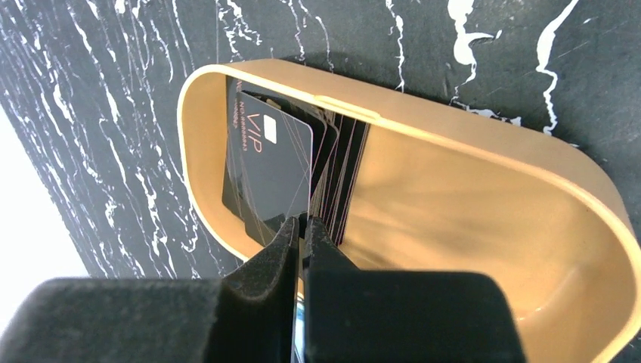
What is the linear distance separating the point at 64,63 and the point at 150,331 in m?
0.40

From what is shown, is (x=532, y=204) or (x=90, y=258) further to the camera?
(x=90, y=258)

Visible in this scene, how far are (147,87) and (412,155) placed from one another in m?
0.21

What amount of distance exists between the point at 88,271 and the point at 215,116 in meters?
0.63

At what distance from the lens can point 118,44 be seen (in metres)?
0.25

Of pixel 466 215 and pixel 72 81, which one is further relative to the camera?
pixel 72 81

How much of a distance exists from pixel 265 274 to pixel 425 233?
0.10 metres

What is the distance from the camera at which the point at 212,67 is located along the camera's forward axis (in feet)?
0.46

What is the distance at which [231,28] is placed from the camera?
179 mm

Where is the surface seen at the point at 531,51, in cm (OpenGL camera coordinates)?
(7.0, 4.5, -10.9)

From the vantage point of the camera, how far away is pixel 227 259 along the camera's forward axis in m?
0.28

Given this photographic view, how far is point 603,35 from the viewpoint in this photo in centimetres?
9.7

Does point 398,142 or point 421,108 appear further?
point 398,142

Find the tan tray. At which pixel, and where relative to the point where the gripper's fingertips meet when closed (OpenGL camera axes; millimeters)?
(469,132), offset (55, 34, 46)

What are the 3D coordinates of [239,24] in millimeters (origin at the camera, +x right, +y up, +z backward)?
(-44, 86, -175)

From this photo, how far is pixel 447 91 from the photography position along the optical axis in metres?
0.13

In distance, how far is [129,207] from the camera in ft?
1.21

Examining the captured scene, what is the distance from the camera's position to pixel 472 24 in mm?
115
